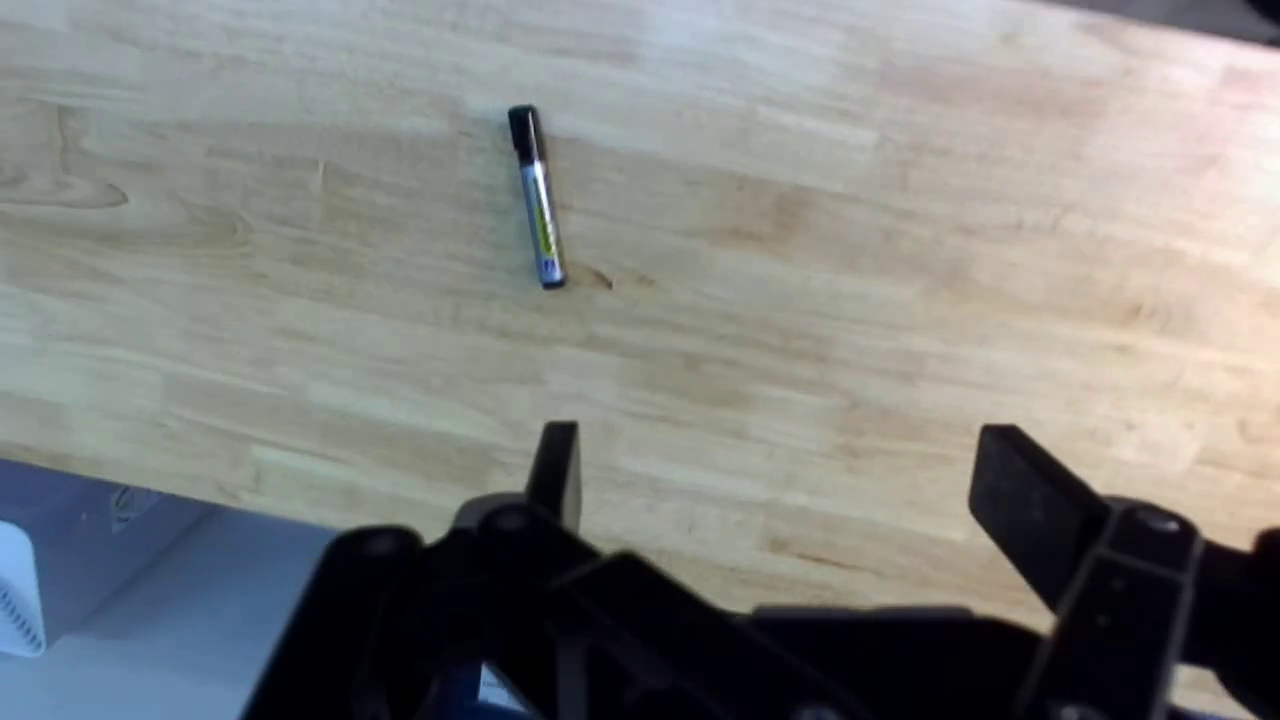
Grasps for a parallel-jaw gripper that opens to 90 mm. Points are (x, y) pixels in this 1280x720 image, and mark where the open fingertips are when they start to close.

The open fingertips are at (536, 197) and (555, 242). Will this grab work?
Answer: No

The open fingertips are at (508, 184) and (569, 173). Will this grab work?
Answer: Yes

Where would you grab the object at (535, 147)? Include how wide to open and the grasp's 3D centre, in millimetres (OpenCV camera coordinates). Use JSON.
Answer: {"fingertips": [[515, 202], [569, 195]], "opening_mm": 40, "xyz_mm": [-73, -117, 522]}

